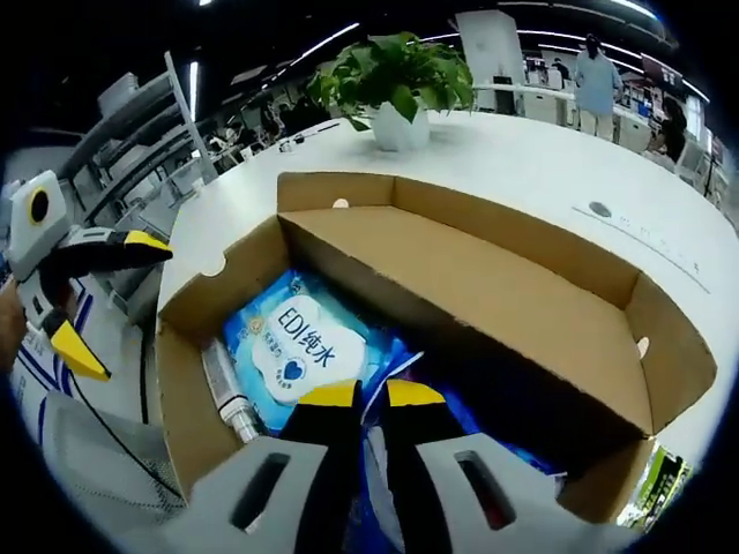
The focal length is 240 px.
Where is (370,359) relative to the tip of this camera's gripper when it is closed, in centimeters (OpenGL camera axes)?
(-1.2, 0.4, -1.0)

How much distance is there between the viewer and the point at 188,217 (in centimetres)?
74.4

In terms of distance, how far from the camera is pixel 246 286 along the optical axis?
21.0 centimetres

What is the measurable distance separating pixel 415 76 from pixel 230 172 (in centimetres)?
120.4

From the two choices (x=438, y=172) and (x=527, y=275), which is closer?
(x=527, y=275)

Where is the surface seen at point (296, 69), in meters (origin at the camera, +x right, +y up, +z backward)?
(-1.920, 5.236, -4.425)

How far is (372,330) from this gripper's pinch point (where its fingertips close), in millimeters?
32

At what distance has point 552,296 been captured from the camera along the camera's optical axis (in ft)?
0.400

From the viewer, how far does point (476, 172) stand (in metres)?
0.360

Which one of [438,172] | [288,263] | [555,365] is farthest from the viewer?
[438,172]

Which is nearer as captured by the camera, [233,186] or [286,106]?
[233,186]

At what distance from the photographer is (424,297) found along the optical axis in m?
0.102

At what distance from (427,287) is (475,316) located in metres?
0.027

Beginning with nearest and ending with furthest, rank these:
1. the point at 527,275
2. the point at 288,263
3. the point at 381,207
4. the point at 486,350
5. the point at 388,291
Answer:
the point at 486,350 < the point at 388,291 < the point at 527,275 < the point at 288,263 < the point at 381,207

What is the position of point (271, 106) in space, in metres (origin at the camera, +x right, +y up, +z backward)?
(-2.440, 4.108, -4.633)

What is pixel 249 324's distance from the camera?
20.3 cm

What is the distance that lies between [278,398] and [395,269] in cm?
11.1

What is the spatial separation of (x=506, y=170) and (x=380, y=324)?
1.213 ft

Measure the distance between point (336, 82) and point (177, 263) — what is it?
55.3cm

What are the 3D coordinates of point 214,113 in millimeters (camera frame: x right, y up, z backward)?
(-3933, 4005, -4188)

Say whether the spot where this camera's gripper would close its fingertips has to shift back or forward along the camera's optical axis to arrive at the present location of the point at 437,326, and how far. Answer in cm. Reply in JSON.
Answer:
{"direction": "back", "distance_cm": 2.4}

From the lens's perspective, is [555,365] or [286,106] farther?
[286,106]

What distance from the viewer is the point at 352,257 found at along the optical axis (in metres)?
0.133

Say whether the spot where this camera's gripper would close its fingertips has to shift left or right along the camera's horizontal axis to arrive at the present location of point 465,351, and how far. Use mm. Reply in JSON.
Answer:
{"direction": "right", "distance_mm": 30}

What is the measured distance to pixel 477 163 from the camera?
38.6cm

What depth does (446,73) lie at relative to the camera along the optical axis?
1.135 ft

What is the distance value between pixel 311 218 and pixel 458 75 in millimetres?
462
